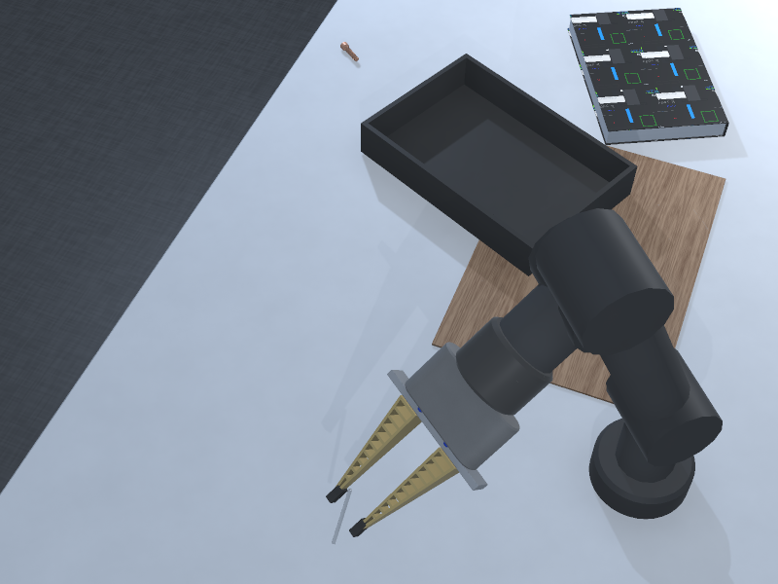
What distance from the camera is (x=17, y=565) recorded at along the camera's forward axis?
1.055m

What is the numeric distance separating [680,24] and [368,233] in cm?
49.7

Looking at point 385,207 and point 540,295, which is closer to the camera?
point 540,295

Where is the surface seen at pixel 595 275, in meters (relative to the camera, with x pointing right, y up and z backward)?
(0.138, 0.011, -0.816)

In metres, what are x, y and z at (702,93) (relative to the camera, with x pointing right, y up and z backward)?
(0.362, 0.228, -1.415)

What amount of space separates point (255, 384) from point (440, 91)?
43.8 centimetres

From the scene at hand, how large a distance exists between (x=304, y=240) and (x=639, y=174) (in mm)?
380

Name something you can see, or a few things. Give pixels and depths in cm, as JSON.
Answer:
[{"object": "book", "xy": [646, 77], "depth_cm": 143.1}]

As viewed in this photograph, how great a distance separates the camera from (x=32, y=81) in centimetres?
248.4

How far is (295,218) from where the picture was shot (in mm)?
1311

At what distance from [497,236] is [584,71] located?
305 millimetres

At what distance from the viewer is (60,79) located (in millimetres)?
2489

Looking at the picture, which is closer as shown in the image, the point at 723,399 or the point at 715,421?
the point at 715,421

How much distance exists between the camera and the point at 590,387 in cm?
117.9

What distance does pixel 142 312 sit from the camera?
1.228 meters

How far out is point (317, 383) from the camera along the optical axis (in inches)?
46.44

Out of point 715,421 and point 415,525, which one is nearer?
point 715,421

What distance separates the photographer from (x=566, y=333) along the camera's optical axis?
2.878 ft
